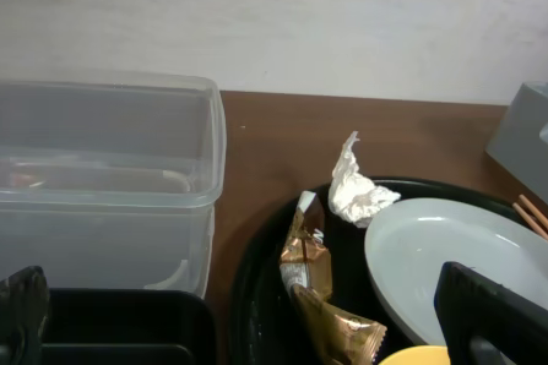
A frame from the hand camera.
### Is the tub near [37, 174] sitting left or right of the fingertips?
Left.

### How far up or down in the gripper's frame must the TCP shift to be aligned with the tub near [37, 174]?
Down by 12.6 centimetres.

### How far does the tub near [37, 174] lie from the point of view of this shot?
39.1 centimetres.

